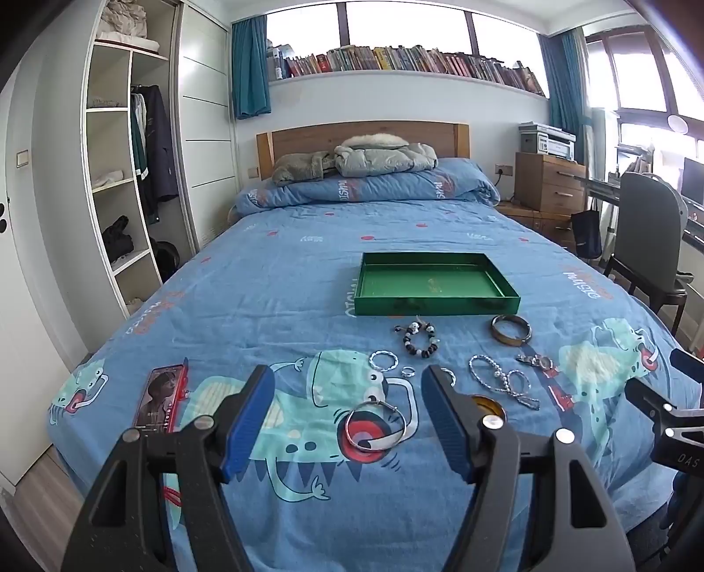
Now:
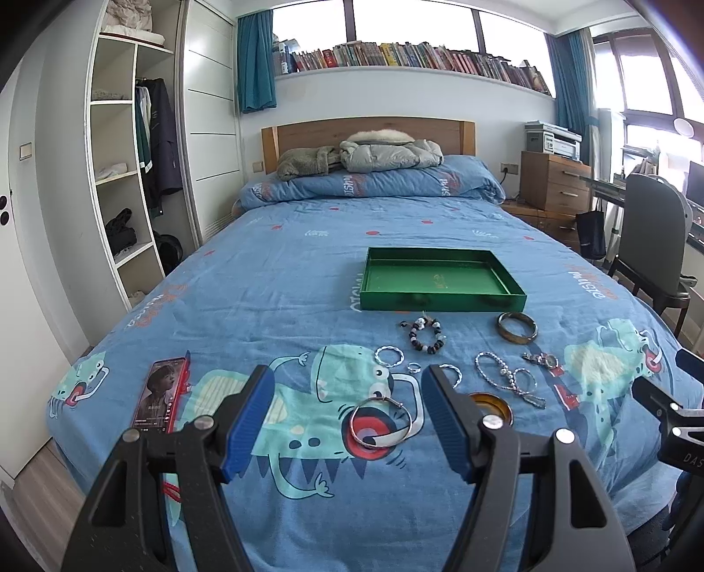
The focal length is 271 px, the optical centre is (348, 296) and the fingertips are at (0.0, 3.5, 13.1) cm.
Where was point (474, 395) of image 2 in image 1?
[472, 396]
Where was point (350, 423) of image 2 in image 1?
[346, 427]
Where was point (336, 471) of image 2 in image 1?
[332, 475]
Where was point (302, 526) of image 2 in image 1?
[300, 529]
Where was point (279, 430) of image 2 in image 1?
[276, 435]
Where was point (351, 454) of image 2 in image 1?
[346, 458]
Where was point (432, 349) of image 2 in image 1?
[426, 353]
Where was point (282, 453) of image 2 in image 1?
[279, 457]
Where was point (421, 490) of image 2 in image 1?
[416, 492]
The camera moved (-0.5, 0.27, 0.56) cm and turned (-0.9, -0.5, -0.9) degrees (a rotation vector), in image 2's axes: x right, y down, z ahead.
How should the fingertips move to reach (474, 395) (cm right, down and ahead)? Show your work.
In image 1: (472, 396)
Lens distortion: too large to triangulate
Depth ~ 28.5 cm
Right of the camera ~ 15.2 cm
Down from the camera ~ 11.9 cm
Offset = (right, down, depth) - fingertips = (15.2, 11.9, 28.5) - (0.0, 3.5, 13.1) = (15.2, 8.4, 15.4) cm
Between the fingers? no
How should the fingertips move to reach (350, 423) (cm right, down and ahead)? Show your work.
In image 1: (346, 427)
Lens distortion: small
Corrected for the turn = (346, 427) rotated by (0.9, 0.5, 0.9) degrees = (346, 422)
Parallax in x = 346 - 350 = -4 px, too small to triangulate
Depth ~ 28.2 cm
Right of the camera ~ 0.3 cm
Down from the camera ~ 14.3 cm
Offset = (right, down, depth) - fingertips = (0.3, 14.3, 28.2) - (0.0, 3.5, 13.1) = (0.3, 10.8, 15.1) cm
Between the fingers? no
